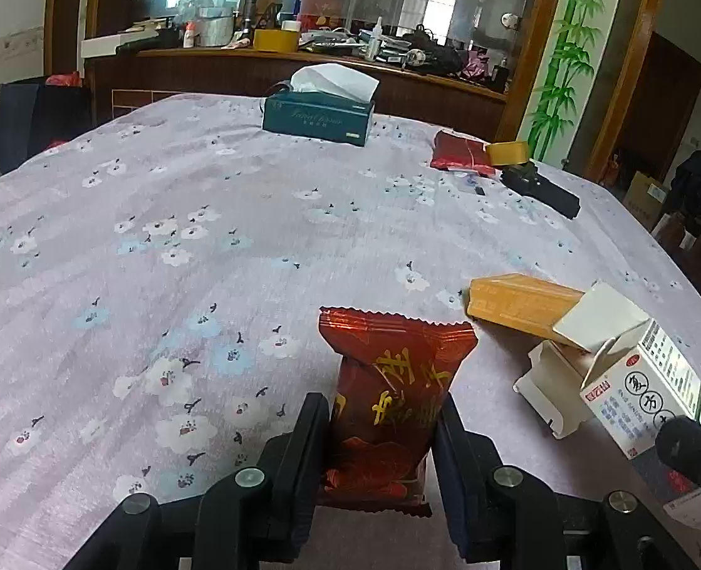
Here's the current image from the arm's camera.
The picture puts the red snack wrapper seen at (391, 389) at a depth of 4.0 inches.
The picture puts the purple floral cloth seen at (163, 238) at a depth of 10.6 inches.
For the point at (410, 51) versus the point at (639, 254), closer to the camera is the point at (639, 254).
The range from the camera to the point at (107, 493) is 4.8 inches.
